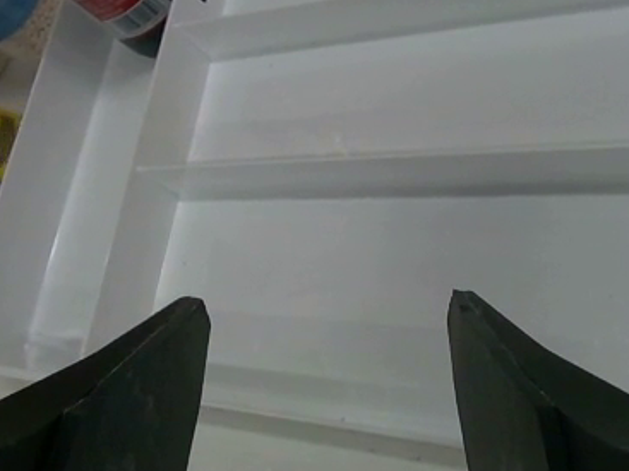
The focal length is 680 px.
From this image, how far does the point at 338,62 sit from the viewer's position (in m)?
0.327

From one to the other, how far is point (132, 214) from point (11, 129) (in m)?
0.128

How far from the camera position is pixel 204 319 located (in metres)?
0.152

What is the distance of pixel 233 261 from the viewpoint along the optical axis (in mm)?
322

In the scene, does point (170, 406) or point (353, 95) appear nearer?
point (170, 406)

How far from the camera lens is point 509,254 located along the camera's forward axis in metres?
0.256

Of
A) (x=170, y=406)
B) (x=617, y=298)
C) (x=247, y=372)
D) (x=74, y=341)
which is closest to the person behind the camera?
(x=170, y=406)

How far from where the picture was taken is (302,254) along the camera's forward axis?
0.996 feet

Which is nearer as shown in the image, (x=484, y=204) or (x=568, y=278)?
(x=568, y=278)

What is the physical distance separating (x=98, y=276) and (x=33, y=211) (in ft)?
0.180

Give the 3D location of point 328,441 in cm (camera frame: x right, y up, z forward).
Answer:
(0.6, -8.3, 27.3)

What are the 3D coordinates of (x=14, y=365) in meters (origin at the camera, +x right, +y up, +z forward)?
(-0.153, -0.066, 0.352)

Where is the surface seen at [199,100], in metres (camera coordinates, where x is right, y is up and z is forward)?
(-0.061, 0.073, 0.363)

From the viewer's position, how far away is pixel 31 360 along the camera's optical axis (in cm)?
36.0

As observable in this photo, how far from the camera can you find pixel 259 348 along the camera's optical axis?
0.300m

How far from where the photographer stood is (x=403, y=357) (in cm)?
26.6

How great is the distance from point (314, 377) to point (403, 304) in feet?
0.160

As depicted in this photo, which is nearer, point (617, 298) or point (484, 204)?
point (617, 298)

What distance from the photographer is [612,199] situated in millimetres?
243

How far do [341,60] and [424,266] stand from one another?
116 millimetres

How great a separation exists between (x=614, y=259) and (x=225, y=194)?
0.182m

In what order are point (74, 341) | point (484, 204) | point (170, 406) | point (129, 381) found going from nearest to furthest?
point (129, 381) < point (170, 406) < point (484, 204) < point (74, 341)

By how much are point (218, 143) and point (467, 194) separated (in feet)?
0.457
